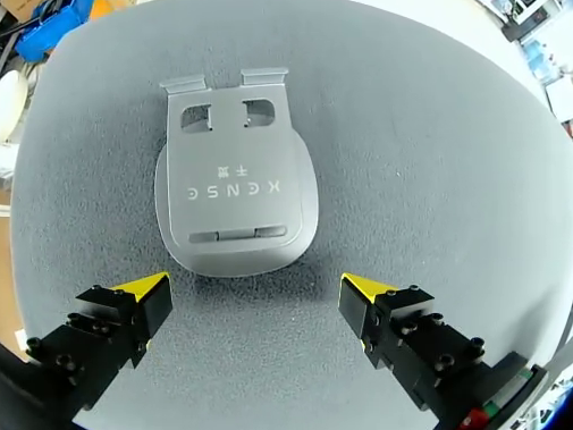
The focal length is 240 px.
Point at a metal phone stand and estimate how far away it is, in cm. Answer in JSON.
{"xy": [230, 193], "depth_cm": 10.3}
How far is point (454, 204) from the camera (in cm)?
12.1
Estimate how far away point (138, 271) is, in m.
0.114
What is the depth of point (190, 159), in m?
0.104
